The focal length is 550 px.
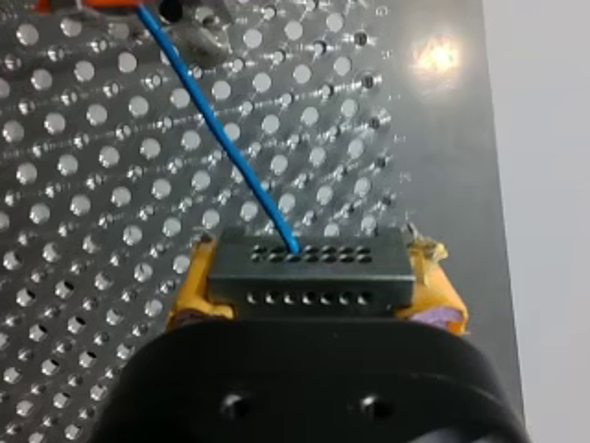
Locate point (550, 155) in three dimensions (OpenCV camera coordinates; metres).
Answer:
(0.155, -0.040, 0.333)

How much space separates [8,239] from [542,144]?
0.983ft

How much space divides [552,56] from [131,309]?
27.5cm

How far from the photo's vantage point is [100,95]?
0.881 ft

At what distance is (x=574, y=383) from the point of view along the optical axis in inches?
14.55

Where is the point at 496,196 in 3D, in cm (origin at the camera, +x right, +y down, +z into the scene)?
(11.7, -1.4, 31.9)

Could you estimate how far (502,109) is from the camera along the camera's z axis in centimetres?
32.3

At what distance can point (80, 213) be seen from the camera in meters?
0.279

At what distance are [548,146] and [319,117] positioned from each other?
0.142 meters

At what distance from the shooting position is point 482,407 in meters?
0.072

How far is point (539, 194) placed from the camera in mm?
338

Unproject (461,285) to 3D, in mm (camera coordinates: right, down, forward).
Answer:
(100, 38, 330)

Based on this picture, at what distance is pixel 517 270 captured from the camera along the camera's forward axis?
34.4cm

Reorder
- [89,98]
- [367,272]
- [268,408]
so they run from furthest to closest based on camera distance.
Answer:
1. [89,98]
2. [367,272]
3. [268,408]

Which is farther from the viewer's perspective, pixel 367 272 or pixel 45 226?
pixel 45 226

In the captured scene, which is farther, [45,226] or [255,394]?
[45,226]

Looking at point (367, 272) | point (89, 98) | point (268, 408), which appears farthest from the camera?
point (89, 98)

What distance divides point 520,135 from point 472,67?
56 mm

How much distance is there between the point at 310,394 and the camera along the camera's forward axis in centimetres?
7.5

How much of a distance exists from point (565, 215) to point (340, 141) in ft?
0.504

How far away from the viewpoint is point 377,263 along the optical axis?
11.9 cm

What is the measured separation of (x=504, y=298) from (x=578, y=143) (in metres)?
0.104
